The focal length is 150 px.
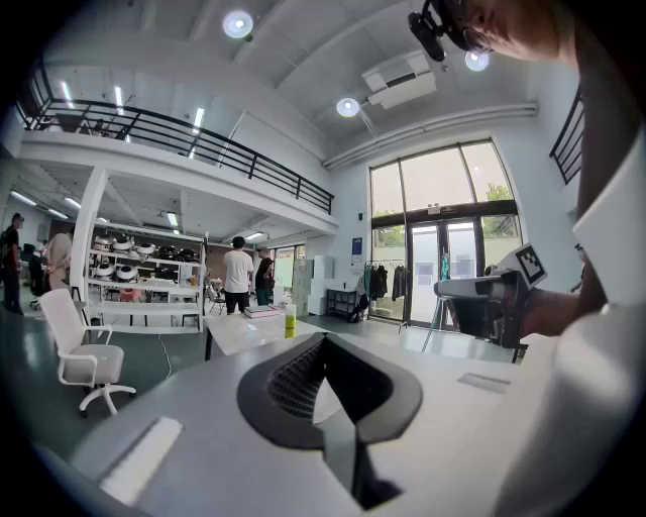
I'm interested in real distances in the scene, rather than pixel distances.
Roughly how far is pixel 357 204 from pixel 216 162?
3.585 m

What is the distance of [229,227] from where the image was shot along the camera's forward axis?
476.5cm

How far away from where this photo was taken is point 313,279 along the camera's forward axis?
14.217 feet

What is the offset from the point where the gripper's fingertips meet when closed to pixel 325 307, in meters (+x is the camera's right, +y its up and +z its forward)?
(0.077, -1.335, 4.035)

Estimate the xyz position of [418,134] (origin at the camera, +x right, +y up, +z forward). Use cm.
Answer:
(253.8, 326.8, 298.4)

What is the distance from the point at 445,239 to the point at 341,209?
114.54 inches

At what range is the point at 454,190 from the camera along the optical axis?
2.699 meters

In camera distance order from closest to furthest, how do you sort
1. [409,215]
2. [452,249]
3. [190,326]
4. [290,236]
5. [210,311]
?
1. [190,326]
2. [452,249]
3. [409,215]
4. [210,311]
5. [290,236]

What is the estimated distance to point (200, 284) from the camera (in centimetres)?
207.9

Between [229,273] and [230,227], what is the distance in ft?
10.300

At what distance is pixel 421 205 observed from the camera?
10.519ft

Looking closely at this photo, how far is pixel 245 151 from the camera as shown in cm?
270.7

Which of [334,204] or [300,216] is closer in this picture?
[300,216]

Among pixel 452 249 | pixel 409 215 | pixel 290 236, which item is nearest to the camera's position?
pixel 452 249

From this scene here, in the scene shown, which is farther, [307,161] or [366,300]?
[307,161]

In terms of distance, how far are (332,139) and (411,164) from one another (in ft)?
8.960

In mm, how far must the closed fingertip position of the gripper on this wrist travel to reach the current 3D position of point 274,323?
1171

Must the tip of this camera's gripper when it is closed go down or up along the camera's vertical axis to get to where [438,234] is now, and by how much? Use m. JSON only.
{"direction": "up", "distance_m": 0.573}

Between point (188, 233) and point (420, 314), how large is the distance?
813.2 cm

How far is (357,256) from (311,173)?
2817mm

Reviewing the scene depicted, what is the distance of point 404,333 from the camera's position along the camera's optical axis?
8.825 feet

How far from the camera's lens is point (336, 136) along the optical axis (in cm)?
429.1

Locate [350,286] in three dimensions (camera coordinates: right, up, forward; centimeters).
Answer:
(75.6, -75.9, 399.7)

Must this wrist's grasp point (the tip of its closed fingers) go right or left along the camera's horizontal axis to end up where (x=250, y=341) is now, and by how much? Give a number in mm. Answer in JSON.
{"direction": "left", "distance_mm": 413}

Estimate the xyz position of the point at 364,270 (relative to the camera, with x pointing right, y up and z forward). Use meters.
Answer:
(1.058, -0.304, 3.719)

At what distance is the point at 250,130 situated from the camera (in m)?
2.826

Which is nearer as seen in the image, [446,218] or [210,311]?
[446,218]
